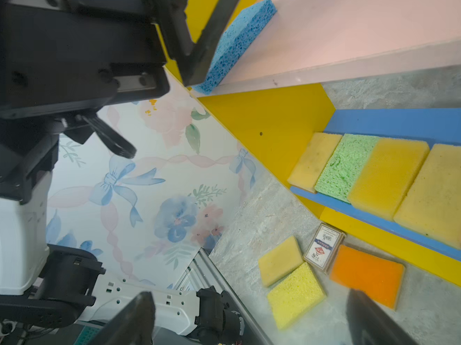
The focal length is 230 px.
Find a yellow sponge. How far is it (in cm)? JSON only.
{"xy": [296, 295], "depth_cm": 48.9}
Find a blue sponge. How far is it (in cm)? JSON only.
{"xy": [252, 19], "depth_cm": 25.3}
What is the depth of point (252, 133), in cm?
41.1
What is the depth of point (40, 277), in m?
0.340
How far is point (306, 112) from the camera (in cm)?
47.0
